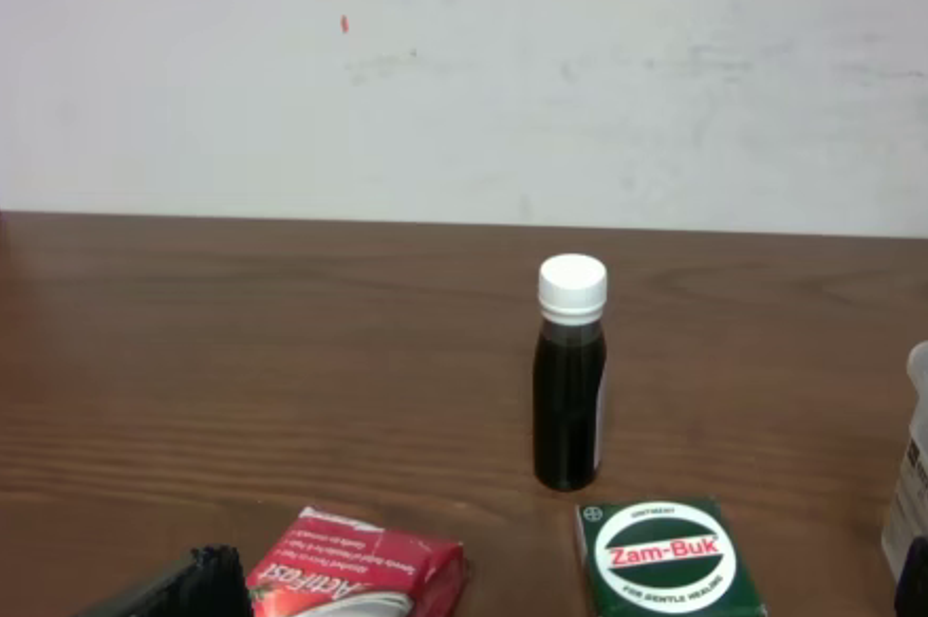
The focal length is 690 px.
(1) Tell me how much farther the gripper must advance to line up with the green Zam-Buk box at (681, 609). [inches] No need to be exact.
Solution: ~5 in
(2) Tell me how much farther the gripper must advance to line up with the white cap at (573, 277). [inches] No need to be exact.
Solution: ~8 in
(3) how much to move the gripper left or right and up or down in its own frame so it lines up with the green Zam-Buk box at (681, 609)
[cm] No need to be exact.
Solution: right: 5 cm; down: 13 cm
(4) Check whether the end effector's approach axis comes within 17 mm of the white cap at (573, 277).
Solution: no
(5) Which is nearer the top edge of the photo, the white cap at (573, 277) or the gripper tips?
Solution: the white cap at (573, 277)
